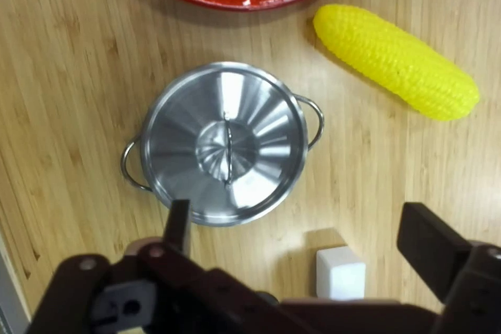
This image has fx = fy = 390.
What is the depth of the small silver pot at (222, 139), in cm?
28.6
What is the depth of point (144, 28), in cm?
29.5
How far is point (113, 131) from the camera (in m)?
0.316
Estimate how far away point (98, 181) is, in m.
0.328
